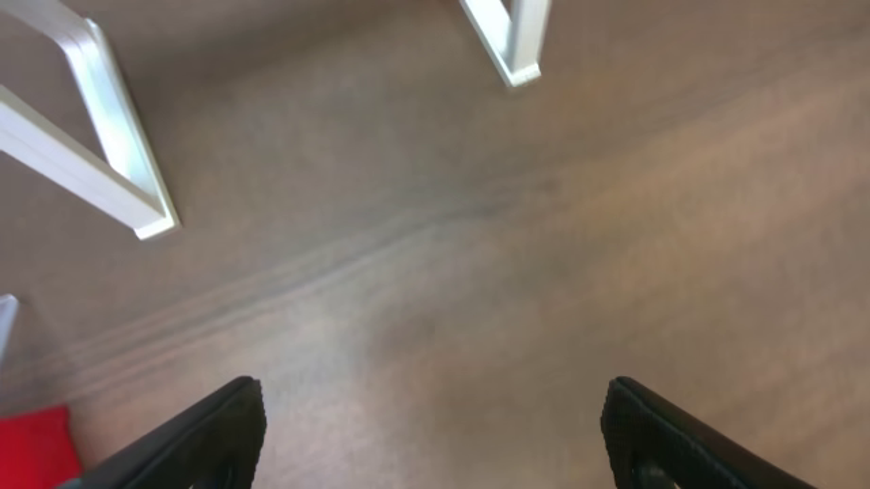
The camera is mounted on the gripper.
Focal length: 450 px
Prompt: Give me the in-plane correction for aiming the gripper at the tip box at (30, 442). I need it in centimetres. Return JSON. Count right and down as positive.
Response: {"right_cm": -23.2, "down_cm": 14.5}

Prompt: How far forward of the tool tip is the tip box at (30, 442), along the tool axis in centimetres? Return JSON.
Response: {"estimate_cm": 9.3}

